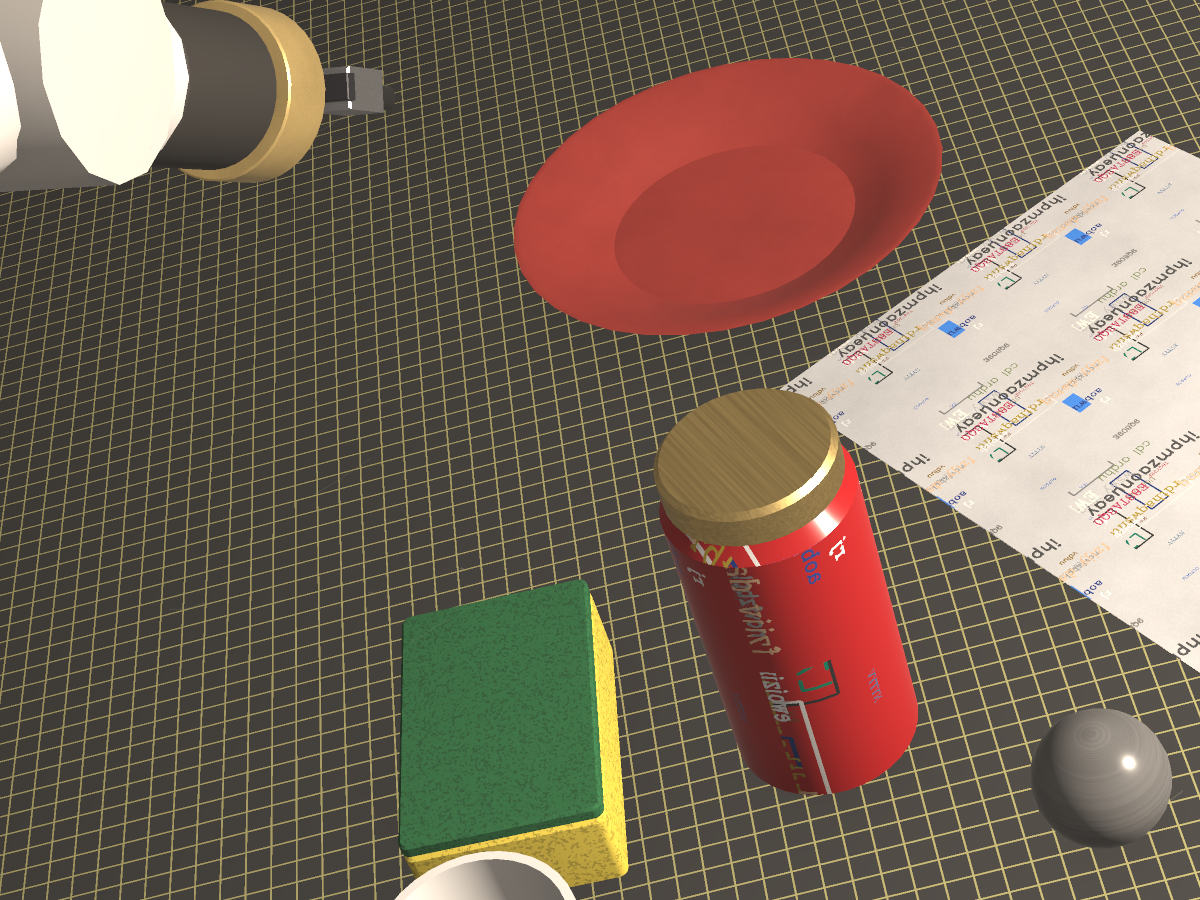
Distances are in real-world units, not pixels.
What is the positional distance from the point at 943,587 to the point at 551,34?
46.4 cm

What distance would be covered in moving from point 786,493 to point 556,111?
486 mm

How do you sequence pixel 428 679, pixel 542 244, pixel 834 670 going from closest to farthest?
pixel 834 670 < pixel 428 679 < pixel 542 244

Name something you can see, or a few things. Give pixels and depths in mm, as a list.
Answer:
- plate [728,196]: 1081 mm
- sponge [512,735]: 827 mm

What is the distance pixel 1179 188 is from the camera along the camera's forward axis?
1.009 metres

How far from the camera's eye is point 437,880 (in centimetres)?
72.7

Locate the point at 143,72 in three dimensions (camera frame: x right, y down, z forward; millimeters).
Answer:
(-164, -135, 852)

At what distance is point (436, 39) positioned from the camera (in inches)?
49.40

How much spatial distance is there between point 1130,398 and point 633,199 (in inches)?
10.82

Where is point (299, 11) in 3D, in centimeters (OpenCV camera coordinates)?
(-16.6, -24.3, 131.4)

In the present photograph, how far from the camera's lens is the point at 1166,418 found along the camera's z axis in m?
0.912

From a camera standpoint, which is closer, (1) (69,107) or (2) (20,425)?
(1) (69,107)

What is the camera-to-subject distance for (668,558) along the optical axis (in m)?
0.928

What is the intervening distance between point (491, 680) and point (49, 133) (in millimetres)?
244

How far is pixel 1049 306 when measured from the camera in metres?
0.976

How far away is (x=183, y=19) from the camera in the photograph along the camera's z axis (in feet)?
2.993

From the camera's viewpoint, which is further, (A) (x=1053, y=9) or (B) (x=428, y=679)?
(A) (x=1053, y=9)

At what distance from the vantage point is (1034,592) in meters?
0.866
